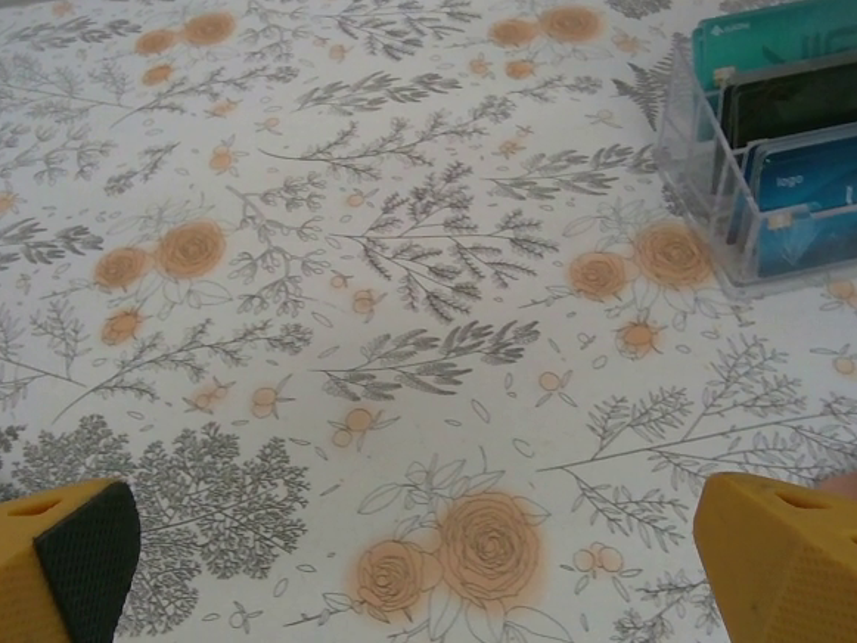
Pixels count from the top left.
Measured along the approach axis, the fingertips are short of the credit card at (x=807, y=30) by 0.241 m.
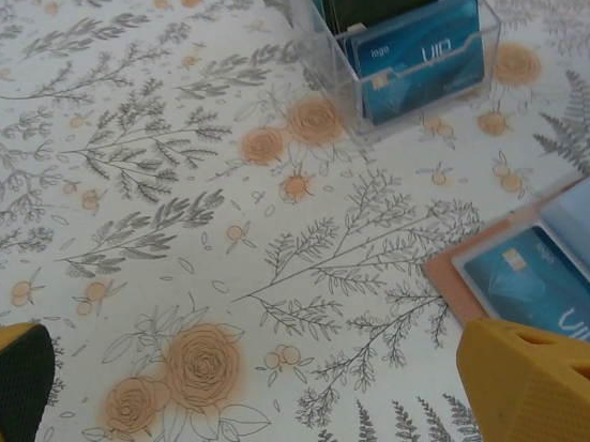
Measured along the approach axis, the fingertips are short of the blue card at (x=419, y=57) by 0.207 m.
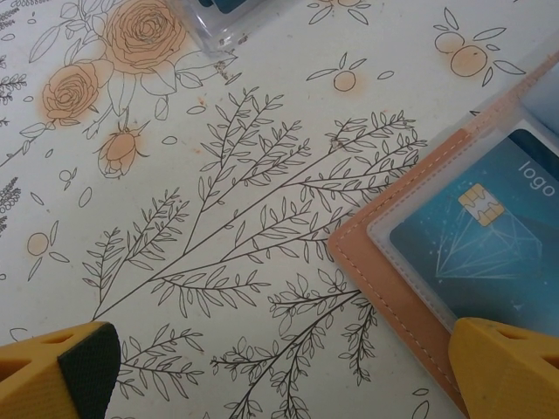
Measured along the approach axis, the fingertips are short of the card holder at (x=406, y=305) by 0.013 m.
